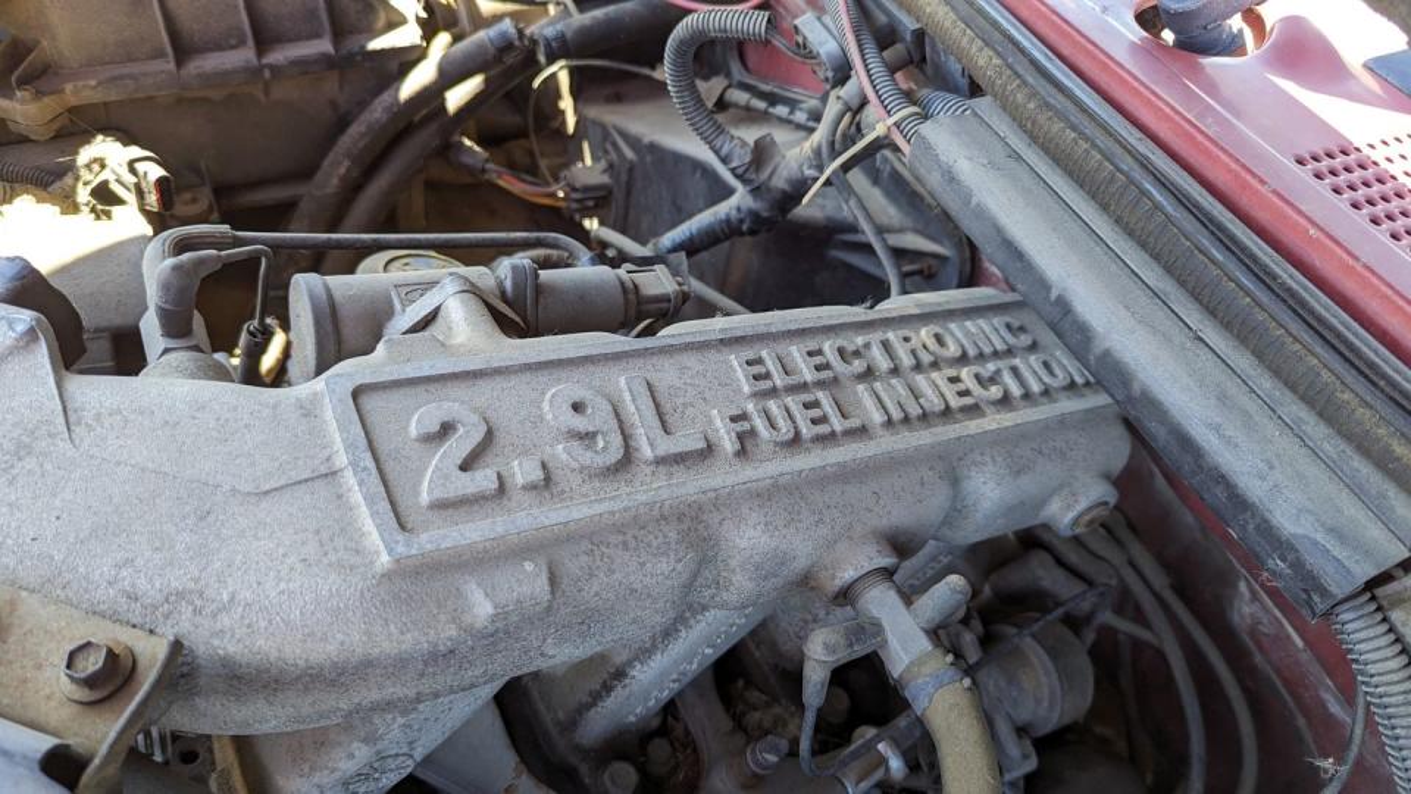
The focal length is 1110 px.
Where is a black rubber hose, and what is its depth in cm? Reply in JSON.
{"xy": [415, 243], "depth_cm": 57.2}
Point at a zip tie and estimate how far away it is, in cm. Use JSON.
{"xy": [860, 147], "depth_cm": 57.1}
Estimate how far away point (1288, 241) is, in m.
0.42
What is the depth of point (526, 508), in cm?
38.6
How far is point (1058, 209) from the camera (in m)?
0.49
